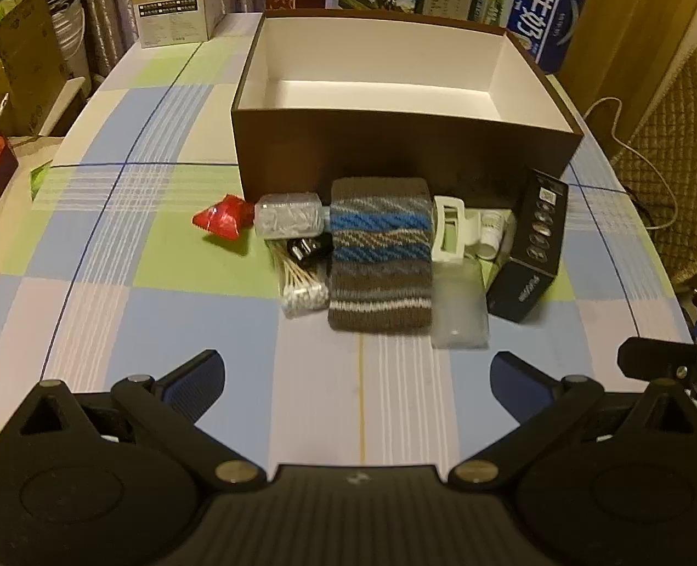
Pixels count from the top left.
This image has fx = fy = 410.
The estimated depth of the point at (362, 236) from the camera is 35 centimetres.
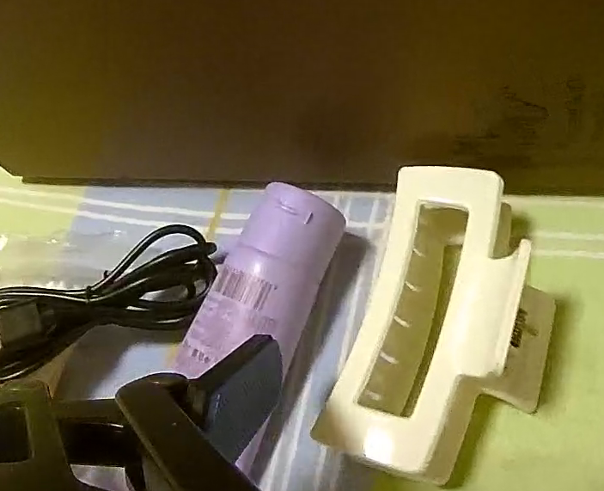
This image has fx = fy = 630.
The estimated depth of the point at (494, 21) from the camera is 13 centimetres.
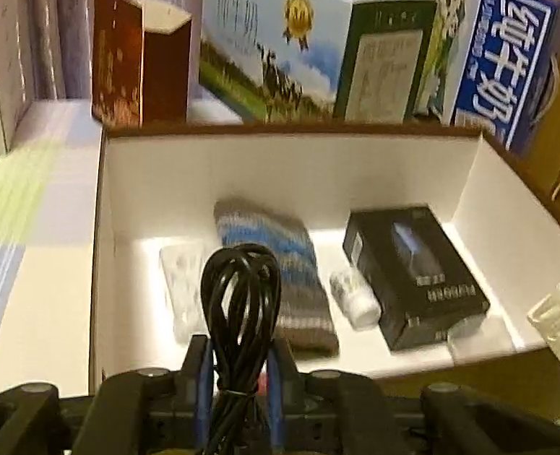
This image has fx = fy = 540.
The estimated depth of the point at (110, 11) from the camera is 51 centimetres.
